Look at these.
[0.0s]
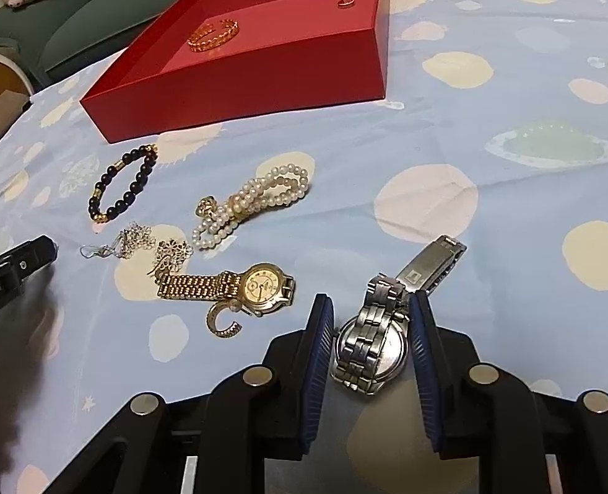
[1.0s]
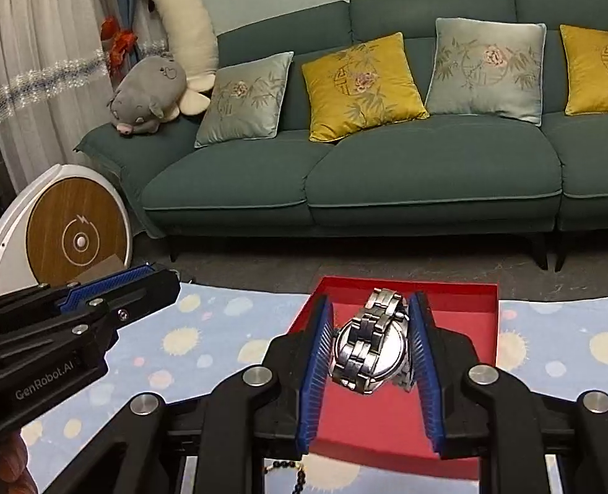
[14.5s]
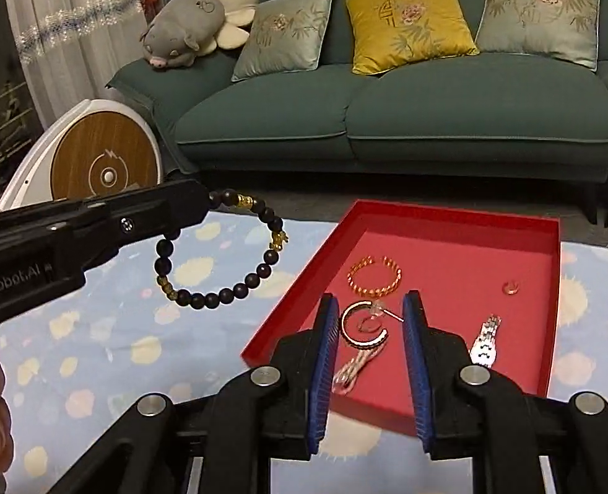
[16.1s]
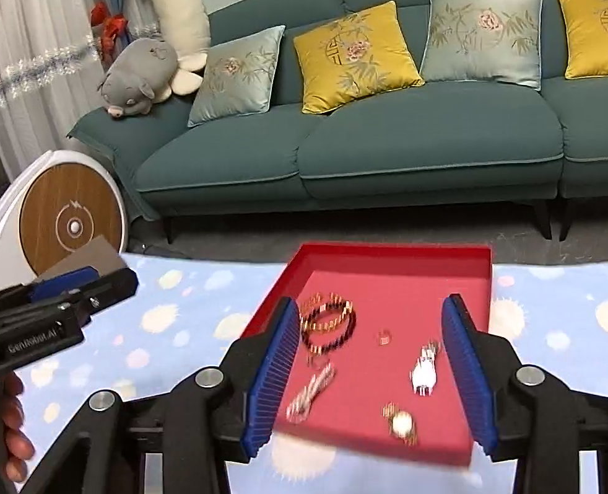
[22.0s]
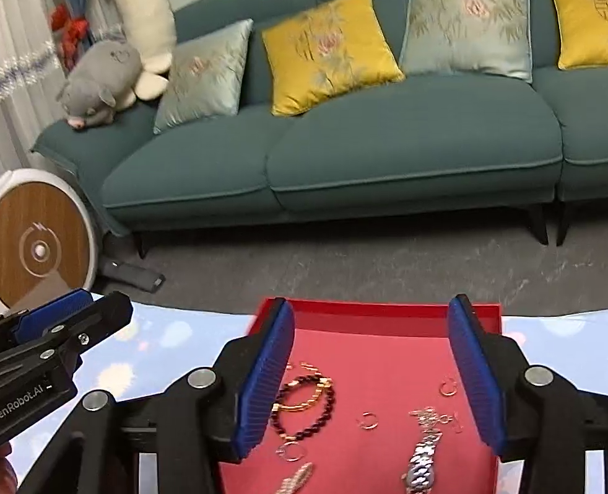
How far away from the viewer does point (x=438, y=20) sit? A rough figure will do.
95 cm.
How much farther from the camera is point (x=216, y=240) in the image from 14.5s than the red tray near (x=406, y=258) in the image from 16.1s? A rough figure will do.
12 cm.
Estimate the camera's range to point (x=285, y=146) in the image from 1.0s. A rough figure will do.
129 cm.
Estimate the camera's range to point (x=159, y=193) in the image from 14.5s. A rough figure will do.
14 cm.
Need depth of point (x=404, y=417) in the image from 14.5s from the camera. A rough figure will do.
24 cm.
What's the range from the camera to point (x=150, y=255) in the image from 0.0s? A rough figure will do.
20 cm.
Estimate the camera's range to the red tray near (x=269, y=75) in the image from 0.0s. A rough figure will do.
22 cm.
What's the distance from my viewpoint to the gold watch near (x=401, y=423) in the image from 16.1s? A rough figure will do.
29 cm.
